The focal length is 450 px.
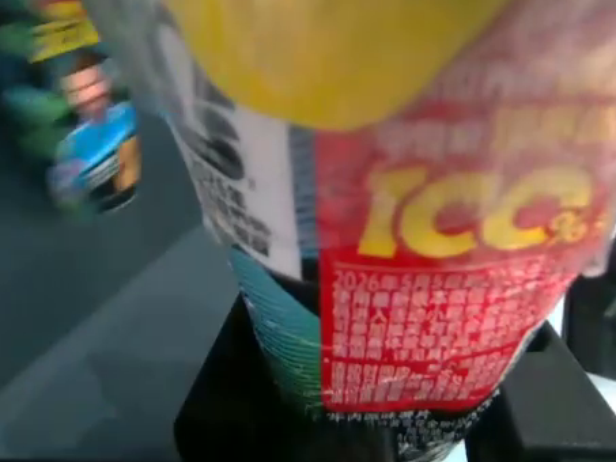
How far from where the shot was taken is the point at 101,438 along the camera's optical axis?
225 millimetres

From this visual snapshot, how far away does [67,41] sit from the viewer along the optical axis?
0.252 m

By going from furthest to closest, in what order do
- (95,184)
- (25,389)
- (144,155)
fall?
(144,155), (95,184), (25,389)

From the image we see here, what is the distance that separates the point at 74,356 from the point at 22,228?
0.388 feet

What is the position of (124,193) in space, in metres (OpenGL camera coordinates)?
(-0.135, 0.027, -0.336)

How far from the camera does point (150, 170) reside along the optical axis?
1.326 feet

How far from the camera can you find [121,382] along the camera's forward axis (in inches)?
9.86

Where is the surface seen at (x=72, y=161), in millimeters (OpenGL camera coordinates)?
(-150, 45, -294)

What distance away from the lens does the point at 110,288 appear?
29.9 cm

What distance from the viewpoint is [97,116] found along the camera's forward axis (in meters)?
0.288

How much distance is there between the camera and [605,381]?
1.216ft

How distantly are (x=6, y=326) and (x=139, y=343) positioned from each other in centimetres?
7.5

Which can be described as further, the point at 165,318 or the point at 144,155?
the point at 144,155

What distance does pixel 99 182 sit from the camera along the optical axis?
314mm

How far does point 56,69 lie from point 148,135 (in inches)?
7.24

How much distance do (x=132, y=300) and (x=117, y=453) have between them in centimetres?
9.9

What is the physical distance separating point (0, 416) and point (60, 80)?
182mm

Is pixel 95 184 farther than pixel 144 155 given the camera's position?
No

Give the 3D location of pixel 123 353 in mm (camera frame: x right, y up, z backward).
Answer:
(-107, -72, -264)

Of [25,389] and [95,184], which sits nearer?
[25,389]

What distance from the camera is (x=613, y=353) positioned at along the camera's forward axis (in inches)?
15.40

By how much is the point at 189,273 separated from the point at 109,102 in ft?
0.405

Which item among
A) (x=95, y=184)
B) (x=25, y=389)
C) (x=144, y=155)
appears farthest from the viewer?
(x=144, y=155)
